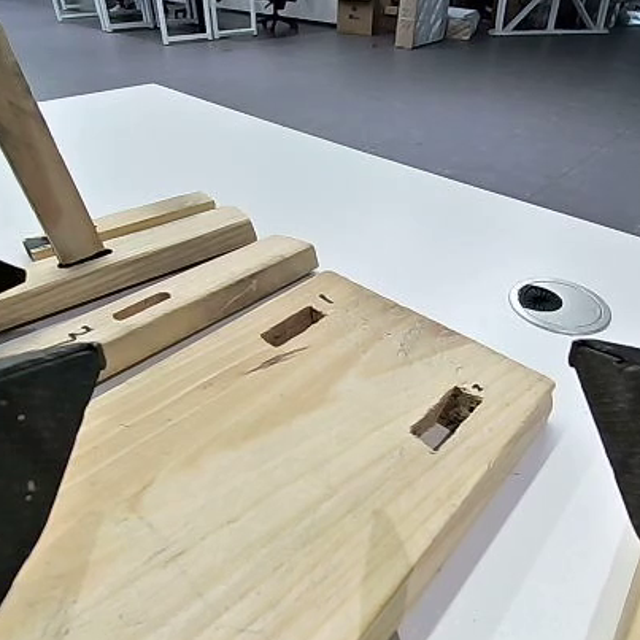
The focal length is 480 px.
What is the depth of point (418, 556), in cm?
14.7
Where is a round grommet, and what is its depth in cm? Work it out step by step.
Location: (556, 305)
Opposite edges: (513, 307), (607, 307)
Span in pixels = 607 - 513 = 94 px
Real span: about 5.6 cm
Distance = focal length * real span / span in pixels = 480 * 5.6 / 94 = 28.6 cm
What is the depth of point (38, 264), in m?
0.298
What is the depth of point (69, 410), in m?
0.083
